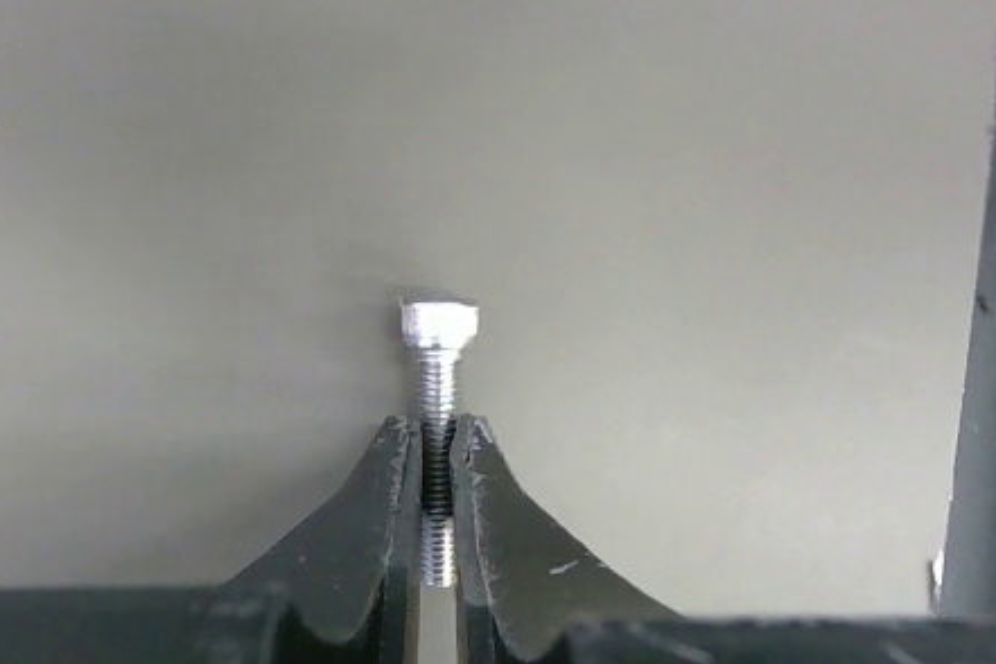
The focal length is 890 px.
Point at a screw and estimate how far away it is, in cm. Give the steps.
Position in the image: (437, 326)
Edge pixels: (440, 301), (440, 586)
Size in pixels = 586 - 301 = 285 px
Real size ≈ 4.8 cm
Distance from the camera = focal length * real size / size in pixels = 890 * 4.8 / 285 = 15.0 cm
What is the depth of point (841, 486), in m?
0.17
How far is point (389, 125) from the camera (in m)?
0.15
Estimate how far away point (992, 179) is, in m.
0.17
